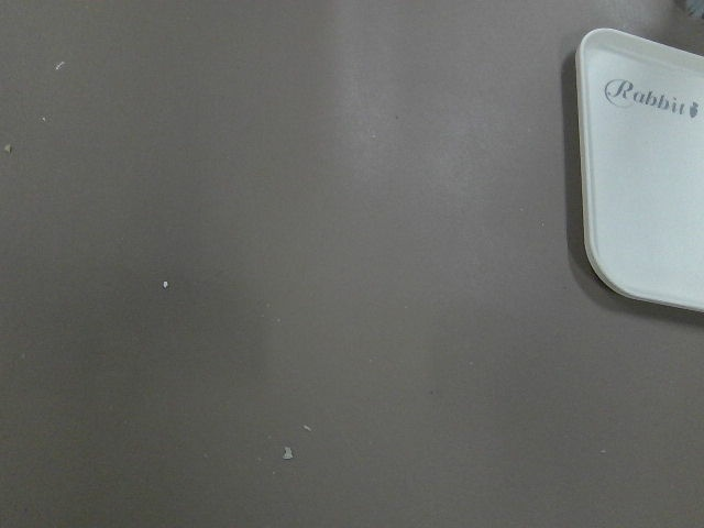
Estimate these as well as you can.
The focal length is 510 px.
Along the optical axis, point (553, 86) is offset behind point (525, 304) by 6.3 centimeters.
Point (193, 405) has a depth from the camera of 25.7 centimeters.
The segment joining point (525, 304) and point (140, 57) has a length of 28.0 centimeters.
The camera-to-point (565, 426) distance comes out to 29.8 centimeters.
